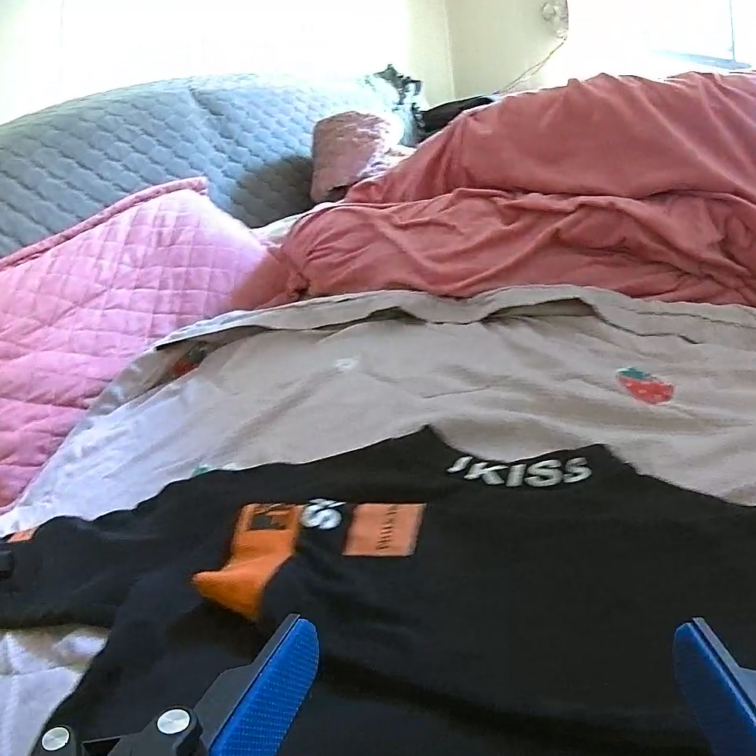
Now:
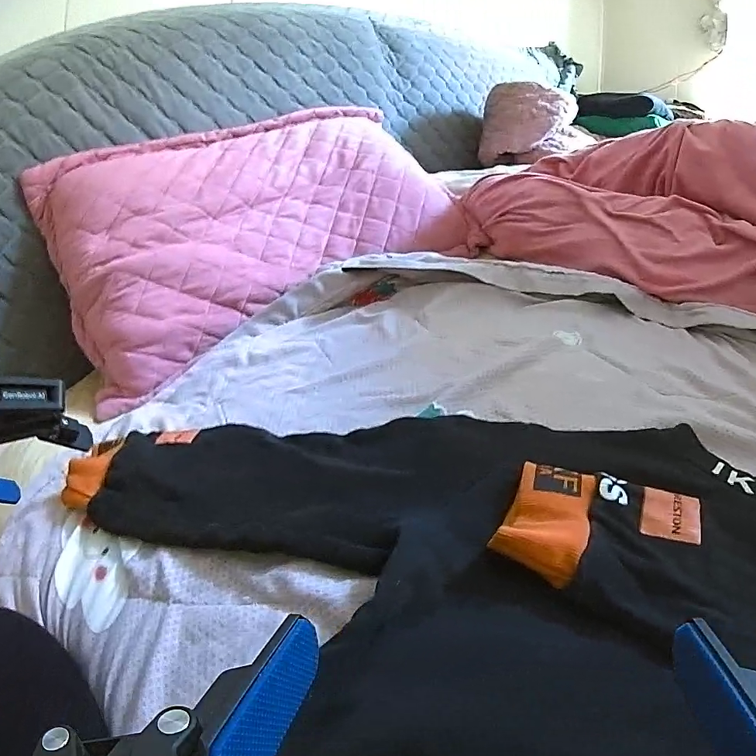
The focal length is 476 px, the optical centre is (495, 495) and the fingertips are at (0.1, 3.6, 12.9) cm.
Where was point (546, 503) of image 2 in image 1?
[251, 542]
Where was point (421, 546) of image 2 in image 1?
[145, 602]
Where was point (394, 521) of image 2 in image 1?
[136, 582]
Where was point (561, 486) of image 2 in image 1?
[270, 522]
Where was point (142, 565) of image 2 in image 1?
out of view
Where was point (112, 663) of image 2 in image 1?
out of view
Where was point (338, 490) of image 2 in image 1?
[114, 561]
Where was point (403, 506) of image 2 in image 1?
[150, 567]
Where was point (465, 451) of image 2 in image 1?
[214, 504]
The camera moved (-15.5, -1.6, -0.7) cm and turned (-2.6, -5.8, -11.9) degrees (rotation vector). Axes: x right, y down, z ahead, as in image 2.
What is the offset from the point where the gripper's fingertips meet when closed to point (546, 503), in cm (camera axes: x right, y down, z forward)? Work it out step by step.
Same point in image 1: (251, 542)
Lens distortion: too large to triangulate
Depth: about 29.2 cm
Right of the camera = (x - centre x) * depth / focal length = (546 - 495) * 29.2 / 476 = 3.1 cm
Down from the camera = (y - centre y) * depth / focal length = (503 - 495) * 29.2 / 476 = 0.5 cm
From the fingertips = (right, down, depth) - fingertips = (3.1, 0.5, 29.2) - (0.1, 3.6, 12.9) = (3.0, -3.1, 16.3) cm
Between the fingers? no
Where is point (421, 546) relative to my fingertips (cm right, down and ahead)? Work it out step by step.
Same point in image 1: (145, 602)
Lens distortion: too large to triangulate
Depth: about 25.9 cm
Right of the camera = (x - centre x) * depth / focal length = (421 - 495) * 25.9 / 476 = -4.0 cm
Down from the camera = (y - centre y) * depth / focal length = (546 - 495) * 25.9 / 476 = 2.8 cm
From the fingertips = (right, down, depth) - fingertips = (-4.0, 2.8, 25.9) - (0.1, 3.6, 12.9) = (-4.1, -0.8, 13.0) cm
Between the fingers? no
